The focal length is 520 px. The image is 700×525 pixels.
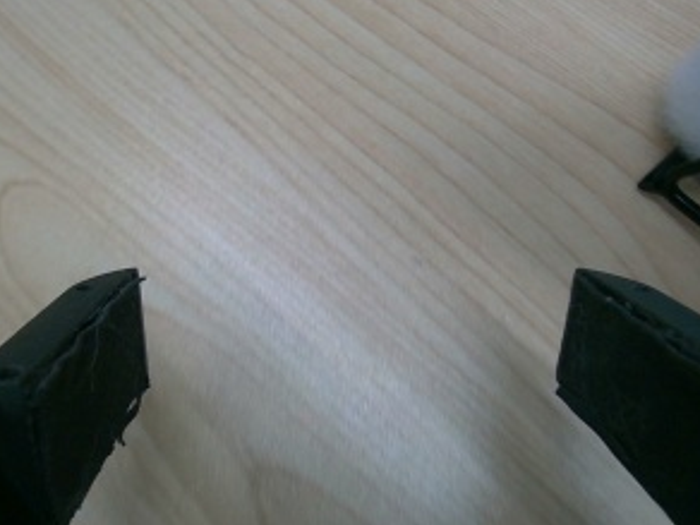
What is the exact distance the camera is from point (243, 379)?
0.112 meters

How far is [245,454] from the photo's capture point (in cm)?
10.6

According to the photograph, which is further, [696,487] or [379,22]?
[379,22]

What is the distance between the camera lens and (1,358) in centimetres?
6.0

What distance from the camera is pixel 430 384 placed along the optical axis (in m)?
0.114

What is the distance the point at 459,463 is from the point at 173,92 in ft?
0.402

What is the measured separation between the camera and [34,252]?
0.403 ft

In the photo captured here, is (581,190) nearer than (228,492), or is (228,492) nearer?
(228,492)

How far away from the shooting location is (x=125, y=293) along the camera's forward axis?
0.081m

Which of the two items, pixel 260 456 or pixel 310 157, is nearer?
pixel 260 456

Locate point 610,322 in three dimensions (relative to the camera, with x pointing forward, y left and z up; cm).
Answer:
(8.2, -3.9, -0.9)

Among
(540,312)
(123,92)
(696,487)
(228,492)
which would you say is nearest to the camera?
(696,487)

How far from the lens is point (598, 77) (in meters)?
0.155

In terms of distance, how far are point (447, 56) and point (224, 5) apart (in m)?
0.073

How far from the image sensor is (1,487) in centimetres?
5.8

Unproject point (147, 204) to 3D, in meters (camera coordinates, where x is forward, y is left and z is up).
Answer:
(0.130, 0.052, 0.015)

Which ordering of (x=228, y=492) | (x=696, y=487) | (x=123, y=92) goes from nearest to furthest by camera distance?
(x=696, y=487) → (x=228, y=492) → (x=123, y=92)

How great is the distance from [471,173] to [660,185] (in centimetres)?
4.6

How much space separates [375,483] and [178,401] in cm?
4.4

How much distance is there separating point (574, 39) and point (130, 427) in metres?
0.163

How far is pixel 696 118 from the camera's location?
13.3cm

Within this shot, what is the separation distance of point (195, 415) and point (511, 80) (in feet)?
0.410

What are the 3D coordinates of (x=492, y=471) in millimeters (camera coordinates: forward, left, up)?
(107, -28, -42)
